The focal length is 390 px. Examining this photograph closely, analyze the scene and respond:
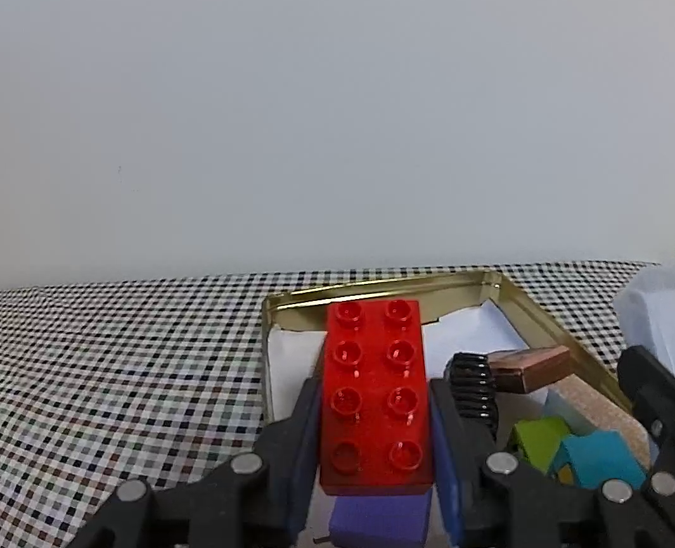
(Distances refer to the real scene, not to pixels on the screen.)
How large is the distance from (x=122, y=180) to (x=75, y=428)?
0.992 feet

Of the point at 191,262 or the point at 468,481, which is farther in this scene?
the point at 191,262

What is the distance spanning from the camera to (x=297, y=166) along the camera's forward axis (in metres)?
0.412

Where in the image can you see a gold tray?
(537, 313)

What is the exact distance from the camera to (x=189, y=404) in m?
0.280

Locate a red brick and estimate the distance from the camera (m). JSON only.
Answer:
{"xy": [376, 398], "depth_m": 0.108}

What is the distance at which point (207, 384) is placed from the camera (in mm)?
301

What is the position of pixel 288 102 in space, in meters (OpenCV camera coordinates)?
(-0.054, -0.181, 0.381)

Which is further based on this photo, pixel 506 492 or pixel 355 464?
pixel 355 464

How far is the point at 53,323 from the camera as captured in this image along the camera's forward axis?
37.6 centimetres

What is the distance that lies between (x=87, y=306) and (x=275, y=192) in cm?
27.4

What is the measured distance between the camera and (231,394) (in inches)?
11.49

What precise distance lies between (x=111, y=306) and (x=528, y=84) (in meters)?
0.539

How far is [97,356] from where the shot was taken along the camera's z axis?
0.328 metres

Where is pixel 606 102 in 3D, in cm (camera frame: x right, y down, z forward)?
(31.4, -21.0, 34.9)

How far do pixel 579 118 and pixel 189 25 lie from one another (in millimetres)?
457

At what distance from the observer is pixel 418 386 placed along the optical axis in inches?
4.30

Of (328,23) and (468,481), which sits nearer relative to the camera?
(468,481)

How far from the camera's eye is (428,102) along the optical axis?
0.373 metres
